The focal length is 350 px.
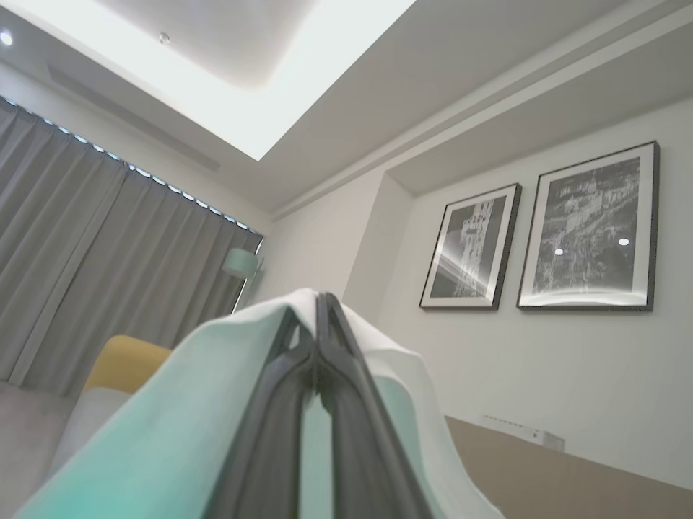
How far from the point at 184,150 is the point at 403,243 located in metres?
2.212

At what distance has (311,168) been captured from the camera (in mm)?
2778

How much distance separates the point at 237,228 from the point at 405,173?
2076 millimetres

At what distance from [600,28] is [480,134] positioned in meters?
0.549

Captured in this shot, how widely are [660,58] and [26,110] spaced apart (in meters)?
3.998

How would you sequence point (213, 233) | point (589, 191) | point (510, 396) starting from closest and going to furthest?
point (510, 396), point (589, 191), point (213, 233)

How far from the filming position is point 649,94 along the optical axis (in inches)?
52.72

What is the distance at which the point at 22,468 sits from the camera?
1350 millimetres

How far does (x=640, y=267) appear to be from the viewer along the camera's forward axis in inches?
44.80

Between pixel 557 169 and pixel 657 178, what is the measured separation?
0.375 metres

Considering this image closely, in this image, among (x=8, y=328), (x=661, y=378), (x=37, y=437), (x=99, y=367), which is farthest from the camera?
(x=8, y=328)

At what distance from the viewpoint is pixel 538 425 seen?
1138mm

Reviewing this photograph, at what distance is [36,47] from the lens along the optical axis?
236.3 centimetres

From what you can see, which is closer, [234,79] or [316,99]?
[316,99]

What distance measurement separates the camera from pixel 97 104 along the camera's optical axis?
2.828m

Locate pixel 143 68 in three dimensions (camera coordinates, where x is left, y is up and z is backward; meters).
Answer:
(1.465, 1.393, -2.436)

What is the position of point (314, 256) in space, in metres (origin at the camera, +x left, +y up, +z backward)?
(0.228, 0.023, -2.470)

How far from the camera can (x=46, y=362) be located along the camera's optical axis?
2.507m

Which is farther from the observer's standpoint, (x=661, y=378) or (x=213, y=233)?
(x=213, y=233)

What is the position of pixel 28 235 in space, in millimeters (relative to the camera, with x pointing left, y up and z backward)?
(2548, 202, -2548)

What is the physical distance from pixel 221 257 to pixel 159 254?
1.917ft

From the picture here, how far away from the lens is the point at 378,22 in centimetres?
170.2

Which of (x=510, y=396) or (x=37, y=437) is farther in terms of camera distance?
(x=37, y=437)
